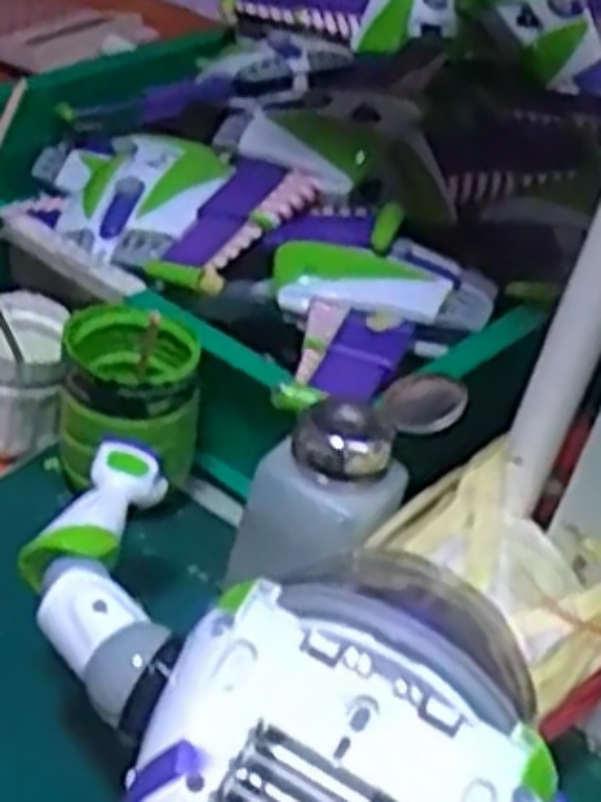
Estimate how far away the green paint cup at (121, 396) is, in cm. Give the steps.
Edge pixels: (85, 308), (85, 488)
Physical size ≈ 8.4 cm
Size in pixels = 488 − 308 = 180 px
Focal length ≈ 1190 px
Depth = focal length × physical size / size in pixels = 1190 × 8.4 / 180 = 55.5 cm
